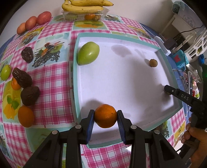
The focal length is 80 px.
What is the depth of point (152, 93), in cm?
16.9
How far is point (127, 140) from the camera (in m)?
0.060
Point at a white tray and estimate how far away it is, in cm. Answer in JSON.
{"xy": [127, 94], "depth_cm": 15.2}
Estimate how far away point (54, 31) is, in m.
0.162
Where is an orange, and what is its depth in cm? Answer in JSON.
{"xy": [105, 115], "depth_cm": 9.9}
